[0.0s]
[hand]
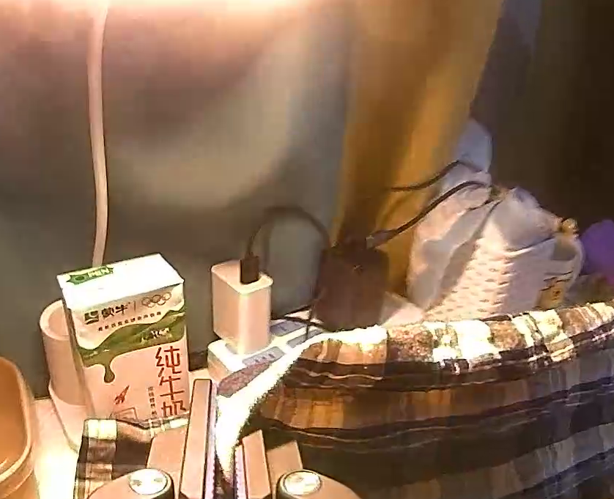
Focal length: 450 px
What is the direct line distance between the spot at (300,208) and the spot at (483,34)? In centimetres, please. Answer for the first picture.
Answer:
20.3 centimeters.
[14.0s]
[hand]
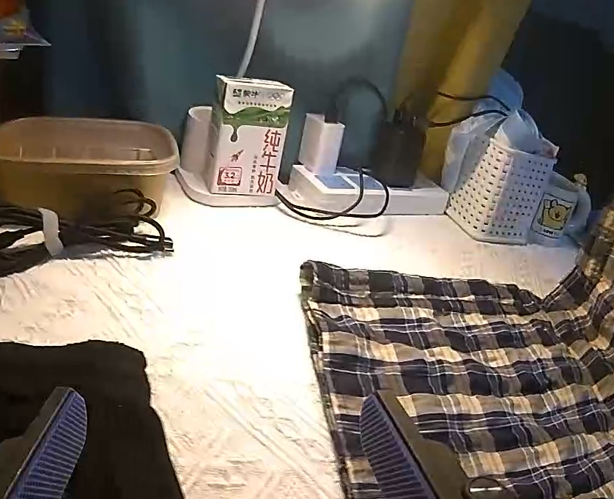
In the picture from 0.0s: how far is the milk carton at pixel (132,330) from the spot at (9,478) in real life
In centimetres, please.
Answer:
10.6 centimeters.
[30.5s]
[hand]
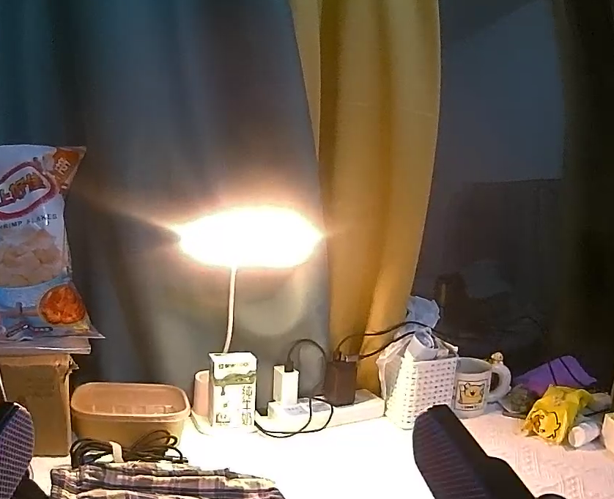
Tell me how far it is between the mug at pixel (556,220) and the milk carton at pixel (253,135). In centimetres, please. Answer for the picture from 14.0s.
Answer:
39.9 centimeters.
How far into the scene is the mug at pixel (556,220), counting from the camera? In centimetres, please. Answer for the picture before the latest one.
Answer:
52.3 centimeters.
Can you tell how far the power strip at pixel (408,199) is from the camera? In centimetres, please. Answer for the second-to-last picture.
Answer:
49.9 centimeters.
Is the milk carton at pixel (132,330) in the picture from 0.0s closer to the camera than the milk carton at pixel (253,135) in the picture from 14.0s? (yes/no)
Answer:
Yes.
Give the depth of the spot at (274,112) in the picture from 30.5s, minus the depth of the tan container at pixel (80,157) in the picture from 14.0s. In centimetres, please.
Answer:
27.5 centimeters.
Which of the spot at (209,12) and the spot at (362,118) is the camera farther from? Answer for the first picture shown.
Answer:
The spot at (362,118).
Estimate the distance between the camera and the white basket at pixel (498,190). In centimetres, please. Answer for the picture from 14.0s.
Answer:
46.6 centimeters.
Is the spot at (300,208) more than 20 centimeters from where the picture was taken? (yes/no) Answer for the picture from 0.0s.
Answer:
Yes.
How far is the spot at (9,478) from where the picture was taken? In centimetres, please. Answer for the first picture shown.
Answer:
16.6 centimeters.
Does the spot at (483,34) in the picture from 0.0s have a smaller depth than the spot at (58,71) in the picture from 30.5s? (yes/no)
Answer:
Yes.
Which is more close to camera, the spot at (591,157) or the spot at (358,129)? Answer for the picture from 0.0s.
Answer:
The spot at (358,129).
